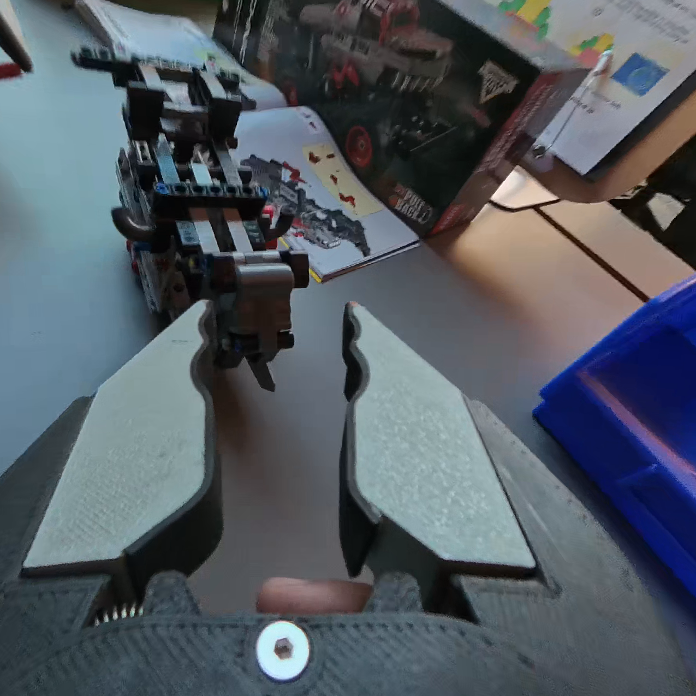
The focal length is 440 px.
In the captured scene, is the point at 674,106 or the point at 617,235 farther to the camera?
the point at 617,235

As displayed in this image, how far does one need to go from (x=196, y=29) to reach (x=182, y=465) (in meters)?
0.563

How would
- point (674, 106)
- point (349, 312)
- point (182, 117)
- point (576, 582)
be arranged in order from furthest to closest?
point (674, 106)
point (182, 117)
point (349, 312)
point (576, 582)

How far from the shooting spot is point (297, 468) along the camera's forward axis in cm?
21.8

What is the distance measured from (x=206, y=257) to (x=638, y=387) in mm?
369

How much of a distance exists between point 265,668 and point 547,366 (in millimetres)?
352

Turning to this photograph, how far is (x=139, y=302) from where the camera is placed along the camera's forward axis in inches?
9.21

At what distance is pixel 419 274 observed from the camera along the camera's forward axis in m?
0.366

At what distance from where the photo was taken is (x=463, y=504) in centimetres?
7.5

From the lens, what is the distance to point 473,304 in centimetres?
37.2

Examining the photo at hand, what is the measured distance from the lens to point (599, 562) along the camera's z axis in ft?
0.229

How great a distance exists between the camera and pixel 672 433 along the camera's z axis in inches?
14.66

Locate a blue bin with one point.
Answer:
(692, 419)

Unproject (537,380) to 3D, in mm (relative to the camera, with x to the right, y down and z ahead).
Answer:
(132, 23, 345)

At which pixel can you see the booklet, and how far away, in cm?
[331,192], 38.2 cm

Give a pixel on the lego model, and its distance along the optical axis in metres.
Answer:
(204,221), 0.189 metres

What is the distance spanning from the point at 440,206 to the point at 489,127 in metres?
0.065

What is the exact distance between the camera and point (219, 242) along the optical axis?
197 mm

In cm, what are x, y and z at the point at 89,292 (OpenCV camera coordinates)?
(-14.4, -3.1, 22.3)
